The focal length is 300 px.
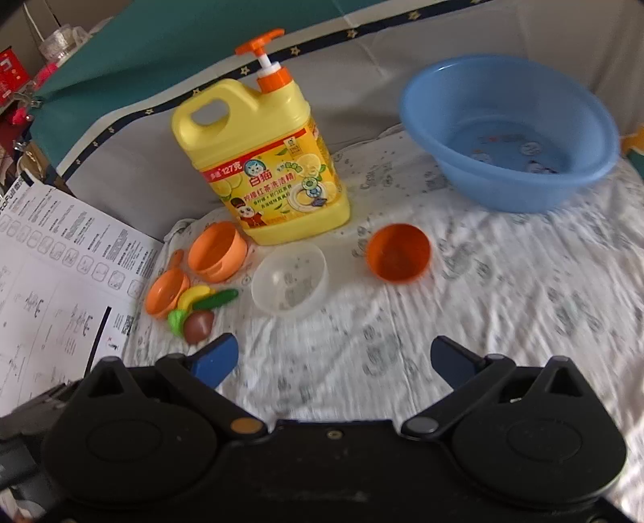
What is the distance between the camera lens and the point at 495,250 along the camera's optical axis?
0.932 ft

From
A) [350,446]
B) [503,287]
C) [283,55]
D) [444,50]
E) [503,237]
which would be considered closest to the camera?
[350,446]

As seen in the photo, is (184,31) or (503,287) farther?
(184,31)

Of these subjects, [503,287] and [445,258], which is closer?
[503,287]

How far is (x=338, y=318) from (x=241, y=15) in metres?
0.421

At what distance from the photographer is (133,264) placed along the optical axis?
549 mm

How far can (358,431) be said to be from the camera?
56 millimetres

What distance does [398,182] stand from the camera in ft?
1.252

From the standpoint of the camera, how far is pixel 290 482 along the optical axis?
0.041 meters

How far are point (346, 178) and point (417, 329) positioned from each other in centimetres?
23.8

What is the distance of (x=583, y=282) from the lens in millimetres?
222

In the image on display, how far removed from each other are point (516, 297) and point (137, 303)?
628mm

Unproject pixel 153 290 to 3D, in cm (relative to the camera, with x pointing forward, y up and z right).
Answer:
(44.1, -4.2, -30.4)

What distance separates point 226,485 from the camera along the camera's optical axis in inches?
1.52

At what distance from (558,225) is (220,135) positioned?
0.382 meters

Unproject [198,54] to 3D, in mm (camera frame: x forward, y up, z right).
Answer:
(352, 334, -214)

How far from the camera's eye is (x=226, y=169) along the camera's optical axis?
1.013 feet

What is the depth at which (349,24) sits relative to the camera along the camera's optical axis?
1.000 feet

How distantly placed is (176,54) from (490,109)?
50.5cm

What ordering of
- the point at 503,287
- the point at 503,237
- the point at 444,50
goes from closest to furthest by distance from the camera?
the point at 503,287, the point at 503,237, the point at 444,50

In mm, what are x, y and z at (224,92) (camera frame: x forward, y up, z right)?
(254, 176, -111)

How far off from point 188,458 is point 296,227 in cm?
34.7
